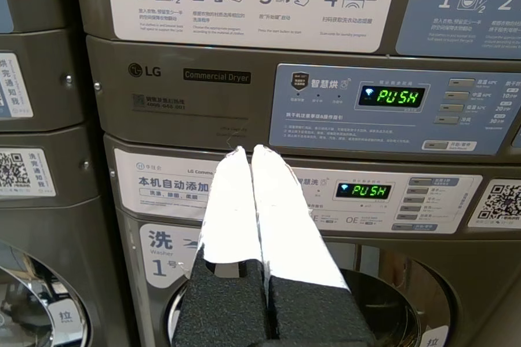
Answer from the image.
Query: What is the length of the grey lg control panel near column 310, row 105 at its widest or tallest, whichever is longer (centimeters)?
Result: The overall length of the grey lg control panel near column 310, row 105 works out to 28.3 centimeters.
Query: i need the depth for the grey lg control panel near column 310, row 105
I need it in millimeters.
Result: The grey lg control panel near column 310, row 105 is at a depth of 430 millimeters.
